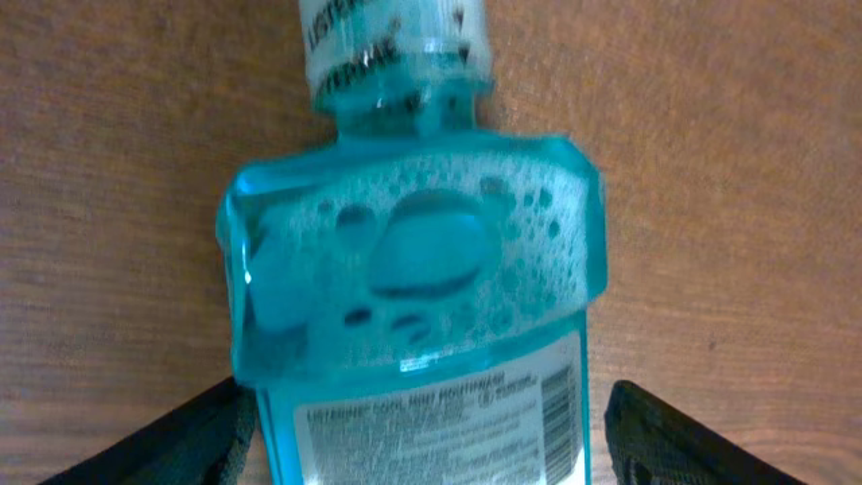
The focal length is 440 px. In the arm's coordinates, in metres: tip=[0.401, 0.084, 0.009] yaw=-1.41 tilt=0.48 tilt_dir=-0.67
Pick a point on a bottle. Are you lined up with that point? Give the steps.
Bottle: pixel (411, 237)
Where the gripper would land: (426, 401)
Offset right in the picture ≈ -0.012 m
Offset up in the picture ≈ 0.038 m
Picture right, in the arm's axes = (cos(yaw), sin(yaw)) = (cos(-1.41), sin(-1.41)) = (0.160, -0.987)
Picture up, in the arm's axes = (-sin(yaw), cos(yaw)) = (0.987, 0.160)
Move = offset right × picture right + offset up × picture up = -0.012 × (0.160, -0.987) + 0.038 × (0.987, 0.160) = (0.036, 0.018) m
Goal = tip + move = (0.401, 0.084) + (0.036, 0.018) = (0.437, 0.102) m
Distance to move = √(0.036² + 0.018²) = 0.040 m
Lined up (within 0.02 m)? 0.040 ≥ 0.02, so no
